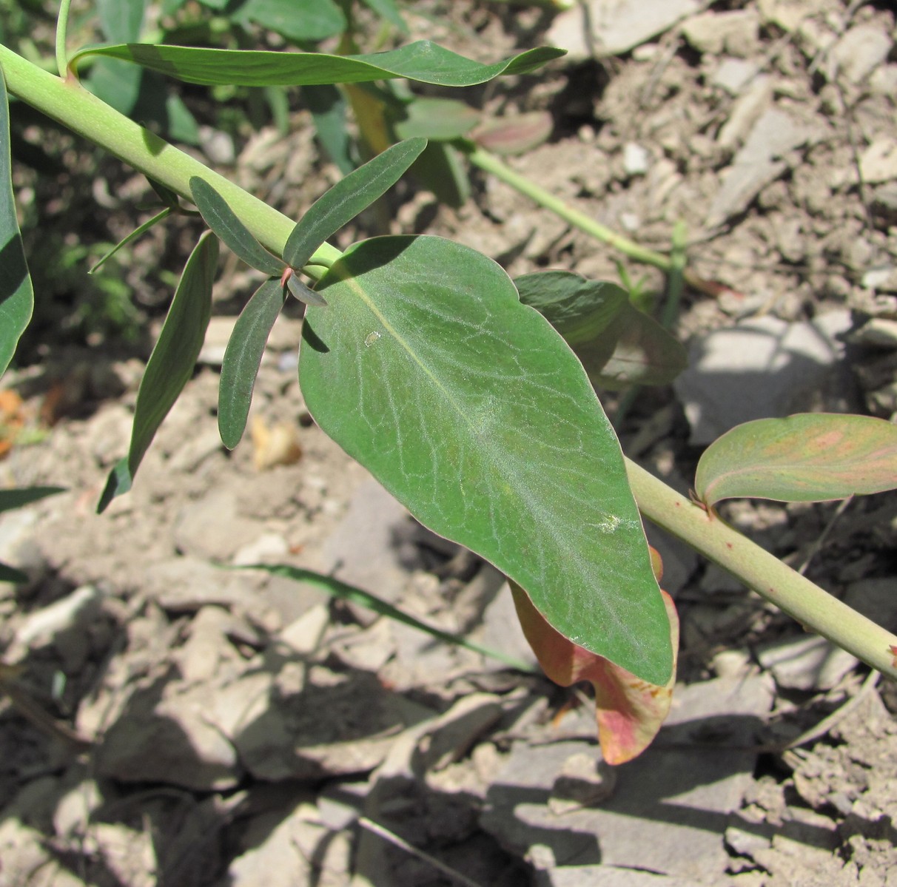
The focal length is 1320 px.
Tell me the distance between the camera and pixel (815, 59). Reply in plain English.
Answer:
Looking through the camera, pixel (815, 59) is about 0.276 m away.
What is the depth value of pixel (613, 474)? Reply in plain English.
Answer:
Relative to the camera, pixel (613, 474) sits at a depth of 0.162 m.
Need depth of the white stone at (756, 371) from the camera. Reply in plain English.
Answer:
The distance between the camera and the white stone at (756, 371) comes out to 0.253 m.
What's the z-distance of the leaf with red edge at (609, 680) from the camera? Reply in plain English.
Answer:
Along the camera's viewing axis, the leaf with red edge at (609, 680) is 0.187 m out.
Going by depth from the camera, is the large green leaf at (316, 66) the nearer one relative to the flat rock at (645, 791)? Answer yes or no.
Answer:
yes
Depth of the small leaf at node at (169, 363) from the viewer? Reply in plain English.
Answer:
The z-distance from the camera to the small leaf at node at (169, 363) is 0.187 m.
Distance of pixel (864, 512) from the lens? Reply in plain English.
Answer:
The depth of pixel (864, 512) is 0.225 m.
I want to know how far the large green leaf at (316, 66) is from the white stone at (756, 371). Reply in plain English.
Answer:
The vector from the large green leaf at (316, 66) to the white stone at (756, 371) has a length of 0.116 m.
